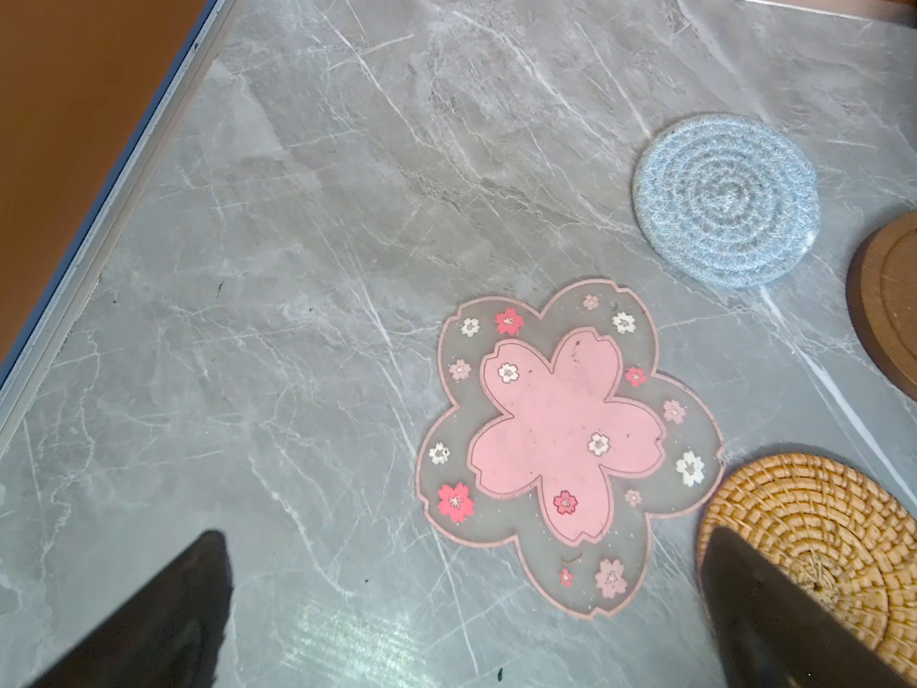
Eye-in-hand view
Between the spiral coaster at (727, 214) and the woven rattan coaster at (814, 516), the distance is 15.0 centimeters.
Side to side, the width of the pink flower coaster at (573, 446) is about 14.7 centimeters.
